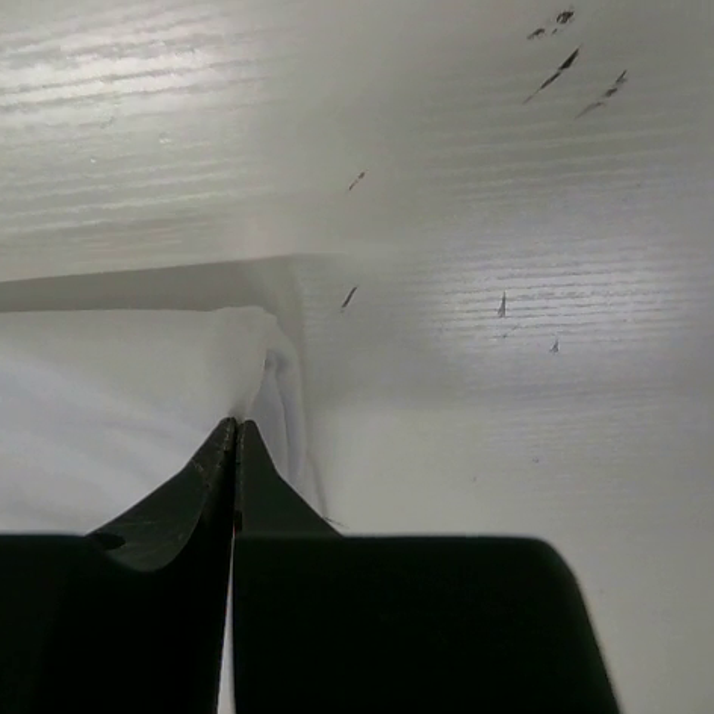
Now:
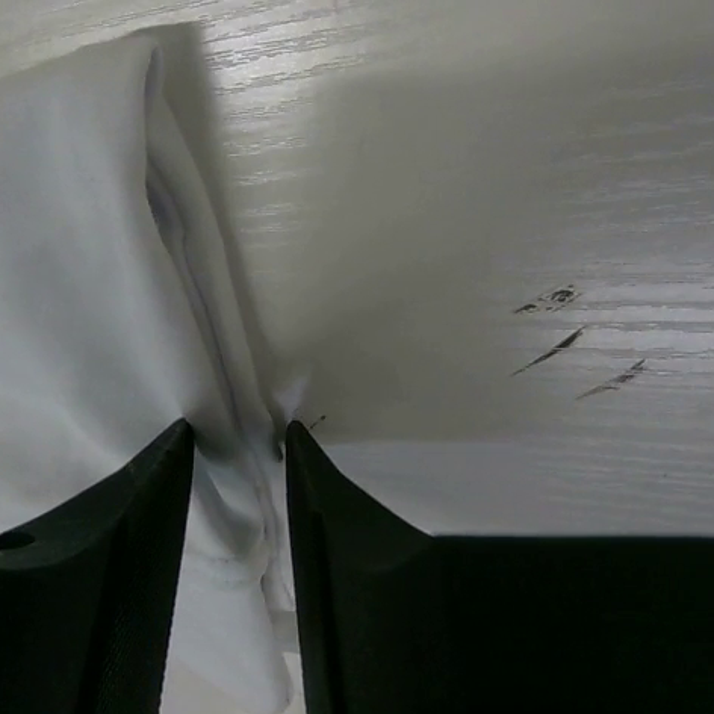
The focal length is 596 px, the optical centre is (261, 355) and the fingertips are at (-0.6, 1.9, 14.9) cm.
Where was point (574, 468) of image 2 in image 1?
[572, 189]
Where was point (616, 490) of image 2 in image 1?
[604, 207]
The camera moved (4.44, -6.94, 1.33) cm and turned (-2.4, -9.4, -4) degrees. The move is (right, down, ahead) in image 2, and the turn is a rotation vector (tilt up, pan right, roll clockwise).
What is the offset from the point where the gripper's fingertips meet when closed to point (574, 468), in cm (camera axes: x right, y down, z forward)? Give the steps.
In image 1: (572, 189)
Lens distortion: small
Corrected for the turn = (572, 189) rotated by (2.4, 9.4, 4) degrees = (728, 170)
Disparity in y = 170 - 468 = -298 px
Pixels from centre = 170 - 355 = -185 px
Depth = (focal length * move down - pixels from centre * move ahead) / disparity = (596 * (-6.94) - (-185) * 1.33) / (-298) = (-4136.24 - (-246.05)) / (-298) = -3890.19 / (-298) = 13.1 cm
Right of the camera = (x - centre x) * depth / focal length = (574 - 261) * 13.1 / 596 = 6.9 cm
Down from the camera = (y - centre y) * depth / focal length = (468 - 355) * 13.1 / 596 = 2.5 cm
Offset = (right, down, depth) - fingertips = (6.9, 2.5, 13.1) - (-0.6, 1.9, 14.9) = (7.5, 0.6, -1.8) cm
If I closed now, would that point be between the fingertips? no
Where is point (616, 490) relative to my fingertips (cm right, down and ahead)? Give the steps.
In image 1: (604, 207)
Lens distortion: small
Corrected for the turn = (604, 207) rotated by (2.4, 9.4, 4) degrees = (767, 192)
Disparity in y = 192 - 490 = -298 px
Pixels from centre = 192 - 355 = -163 px
Depth = (focal length * move down - pixels from centre * move ahead) / disparity = (596 * (-6.94) - (-163) * 1.33) / (-298) = (-4136.24 - (-216.79)) / (-298) = -3919.45 / (-298) = 13.2 cm
Right of the camera = (x - centre x) * depth / focal length = (616 - 261) * 13.2 / 596 = 7.9 cm
Down from the camera = (y - centre y) * depth / focal length = (490 - 355) * 13.2 / 596 = 3.0 cm
Offset = (right, down, depth) - fingertips = (7.9, 3.0, 13.2) - (-0.6, 1.9, 14.9) = (8.5, 1.1, -1.7) cm
If I closed now, would that point be between the fingertips? no
